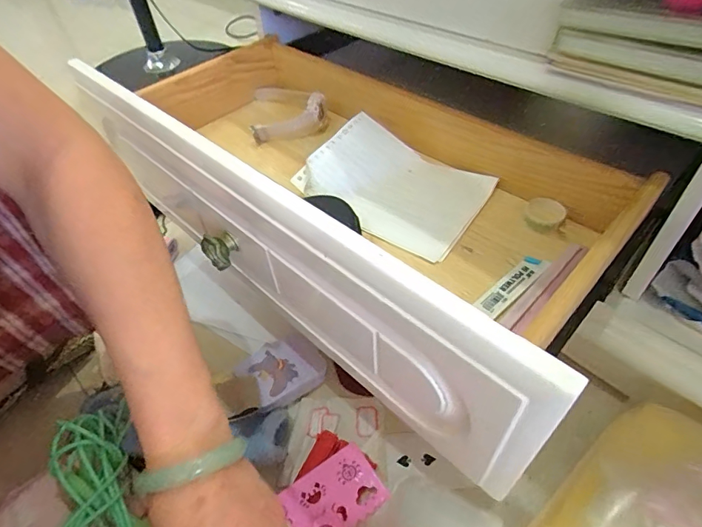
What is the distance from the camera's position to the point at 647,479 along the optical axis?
0.349 m

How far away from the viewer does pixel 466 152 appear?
0.460 metres

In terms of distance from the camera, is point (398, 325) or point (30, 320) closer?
point (398, 325)

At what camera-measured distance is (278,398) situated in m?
0.459

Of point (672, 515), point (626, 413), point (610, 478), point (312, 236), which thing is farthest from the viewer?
point (626, 413)

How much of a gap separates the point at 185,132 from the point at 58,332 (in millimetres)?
250

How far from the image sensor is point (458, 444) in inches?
11.56

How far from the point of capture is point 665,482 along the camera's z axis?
0.340 metres

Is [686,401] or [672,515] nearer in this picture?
[672,515]

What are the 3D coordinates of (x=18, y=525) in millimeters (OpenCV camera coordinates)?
(-275, 217, 360)

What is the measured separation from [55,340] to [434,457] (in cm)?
39.7

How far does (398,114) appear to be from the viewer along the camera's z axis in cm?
49.2

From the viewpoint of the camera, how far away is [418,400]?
0.299 metres

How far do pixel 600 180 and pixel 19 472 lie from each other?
2.154 feet

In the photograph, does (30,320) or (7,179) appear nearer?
(7,179)

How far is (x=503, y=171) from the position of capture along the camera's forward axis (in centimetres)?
44.0

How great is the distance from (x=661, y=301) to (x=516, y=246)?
0.497 feet

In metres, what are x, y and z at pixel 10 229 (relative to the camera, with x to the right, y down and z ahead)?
(-0.283, -0.029, 0.363)

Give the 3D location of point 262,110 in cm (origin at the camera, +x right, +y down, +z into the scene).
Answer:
(-11.7, -20.2, 57.6)

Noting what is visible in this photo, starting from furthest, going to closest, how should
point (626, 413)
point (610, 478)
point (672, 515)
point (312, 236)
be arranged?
point (626, 413)
point (610, 478)
point (672, 515)
point (312, 236)

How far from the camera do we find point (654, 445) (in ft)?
1.241

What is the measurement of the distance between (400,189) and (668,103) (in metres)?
0.229

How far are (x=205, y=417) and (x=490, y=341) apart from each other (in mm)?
184
